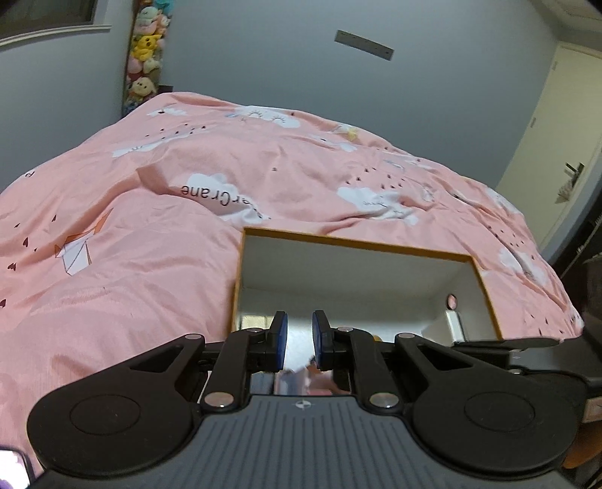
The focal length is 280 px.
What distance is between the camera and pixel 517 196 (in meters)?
1.382

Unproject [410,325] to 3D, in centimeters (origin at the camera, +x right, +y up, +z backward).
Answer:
(14.8, -10.1, -33.2)

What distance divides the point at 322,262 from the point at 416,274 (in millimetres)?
124

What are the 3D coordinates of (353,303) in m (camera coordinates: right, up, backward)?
(0.073, -0.070, -0.351)

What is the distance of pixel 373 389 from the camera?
63mm

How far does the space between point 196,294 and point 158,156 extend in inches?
10.36

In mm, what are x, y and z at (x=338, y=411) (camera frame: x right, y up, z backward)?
(10, -38, -56)

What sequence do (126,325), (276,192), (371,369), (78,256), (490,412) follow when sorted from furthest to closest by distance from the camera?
(276,192) > (78,256) > (126,325) > (371,369) > (490,412)

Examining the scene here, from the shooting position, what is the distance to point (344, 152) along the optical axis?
0.676m

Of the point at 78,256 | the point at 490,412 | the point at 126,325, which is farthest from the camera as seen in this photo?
the point at 78,256

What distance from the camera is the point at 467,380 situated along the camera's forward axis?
0.059 metres

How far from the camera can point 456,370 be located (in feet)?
0.212

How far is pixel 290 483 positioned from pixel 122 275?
0.263m

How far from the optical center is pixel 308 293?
0.344 metres

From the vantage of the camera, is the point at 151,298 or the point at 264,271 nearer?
the point at 151,298

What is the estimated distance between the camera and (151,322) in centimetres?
20.1

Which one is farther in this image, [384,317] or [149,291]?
[384,317]

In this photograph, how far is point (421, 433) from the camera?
0.045 metres

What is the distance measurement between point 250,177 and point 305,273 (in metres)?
0.224

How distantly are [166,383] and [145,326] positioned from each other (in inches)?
6.30

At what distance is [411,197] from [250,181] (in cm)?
39.1

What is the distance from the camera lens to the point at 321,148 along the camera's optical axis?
638mm

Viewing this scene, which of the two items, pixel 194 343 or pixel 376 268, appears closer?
pixel 194 343
